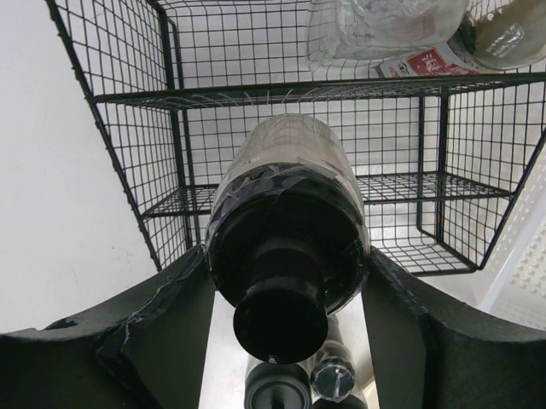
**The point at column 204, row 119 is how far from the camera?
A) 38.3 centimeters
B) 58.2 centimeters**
A)

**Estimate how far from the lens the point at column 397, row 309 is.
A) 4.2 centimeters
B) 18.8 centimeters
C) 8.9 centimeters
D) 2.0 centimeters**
C)

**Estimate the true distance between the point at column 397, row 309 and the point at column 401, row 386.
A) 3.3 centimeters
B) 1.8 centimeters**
B)

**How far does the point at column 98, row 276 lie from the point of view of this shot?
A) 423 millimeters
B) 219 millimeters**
A)

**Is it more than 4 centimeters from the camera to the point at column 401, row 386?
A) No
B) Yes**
B)

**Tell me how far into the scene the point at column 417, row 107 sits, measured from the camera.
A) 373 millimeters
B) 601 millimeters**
A)

